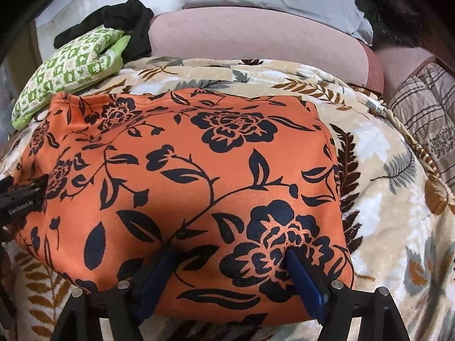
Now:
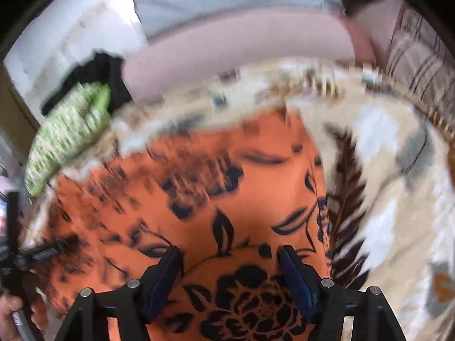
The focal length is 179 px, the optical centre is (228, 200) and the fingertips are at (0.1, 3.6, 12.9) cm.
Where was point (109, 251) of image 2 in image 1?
[120, 171]
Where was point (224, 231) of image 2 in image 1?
[260, 168]
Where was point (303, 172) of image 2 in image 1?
[322, 144]
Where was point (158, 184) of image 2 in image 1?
[190, 121]
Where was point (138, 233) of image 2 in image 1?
[164, 158]
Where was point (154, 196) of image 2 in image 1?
[186, 130]
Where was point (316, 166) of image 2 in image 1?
[331, 144]
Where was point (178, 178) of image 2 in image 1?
[213, 120]
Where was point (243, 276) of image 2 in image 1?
[275, 210]
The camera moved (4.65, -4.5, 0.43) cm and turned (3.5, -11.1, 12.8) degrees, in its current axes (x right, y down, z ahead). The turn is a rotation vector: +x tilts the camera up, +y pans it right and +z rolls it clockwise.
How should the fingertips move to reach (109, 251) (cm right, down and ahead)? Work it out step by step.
Match in image 1: (120, 171)
Lens distortion: too large to triangulate
Depth ≈ 13.1 cm
Right of the camera ≈ -10.8 cm
Down from the camera ≈ 4.6 cm
From the fingertips = (right, down, depth) - fingertips = (-10.8, 4.6, 13.1) - (0.1, 3.6, 12.9) = (-10.9, 1.0, 0.2) cm
If I closed now, would that point be between the fingertips? no
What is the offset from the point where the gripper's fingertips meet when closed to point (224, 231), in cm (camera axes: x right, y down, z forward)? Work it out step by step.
Match in image 1: (260, 168)
Lens distortion: small
Without the rotation = (260, 168) rotated by (-3.5, 11.1, -12.8) degrees = (290, 167)
Parallax in x = 290 - 224 = 66 px
Pixels from centre = 290 - 228 = 62 px
Depth = (focal length * move right - pixels from centre * move ahead) / parallax = (179 * 4.65 - 62 * 0.43) / 66 = (832.35 - 26.66) / 66 = 805.69 / 66 = 12.2 cm
Right of the camera = (x - centre x) * depth / focal length = (224 - 228) * 12.2 / 179 = -0.3 cm
Down from the camera = (y - centre y) * depth / focal length = (231 - 200) * 12.2 / 179 = 2.1 cm
From the fingertips = (right, down, depth) - fingertips = (-0.3, 2.1, 12.2) - (0.1, 3.6, 12.9) = (-0.4, -1.5, -0.7) cm
If I closed now, would that point be between the fingertips? maybe
